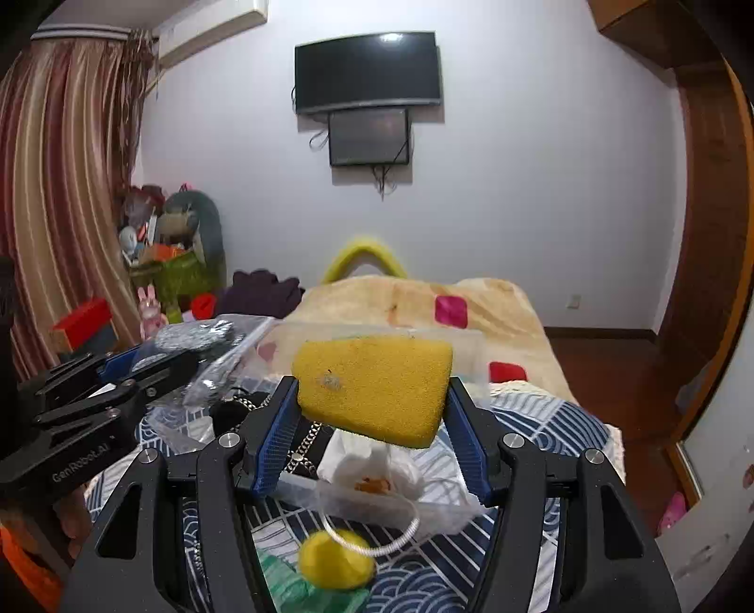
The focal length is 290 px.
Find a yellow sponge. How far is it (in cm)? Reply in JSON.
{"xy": [372, 382], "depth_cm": 10.4}
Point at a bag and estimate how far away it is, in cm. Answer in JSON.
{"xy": [177, 337], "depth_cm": 15.0}
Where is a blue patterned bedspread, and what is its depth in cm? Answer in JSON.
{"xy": [532, 424], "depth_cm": 21.3}
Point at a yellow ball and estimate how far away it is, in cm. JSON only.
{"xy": [334, 558], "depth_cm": 12.8}
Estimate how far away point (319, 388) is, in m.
0.108
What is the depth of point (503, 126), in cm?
111.5
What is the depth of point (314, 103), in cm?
116.8
